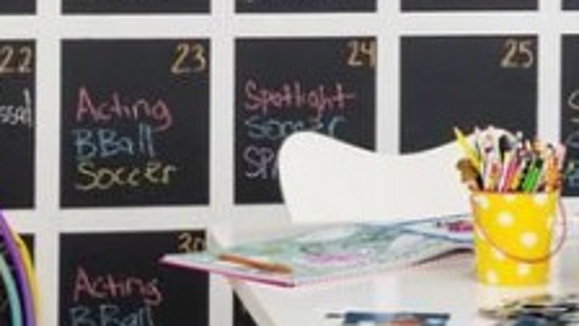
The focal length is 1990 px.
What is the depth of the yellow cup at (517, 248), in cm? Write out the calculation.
Endpoints: (517, 193), (517, 292)
Actual span ~ 12.7 cm
Span in pixels = 292 - 193 = 99 px
Depth = focal length * actual span / span in pixels = 1990 * 12.7 / 99 = 255.3 cm
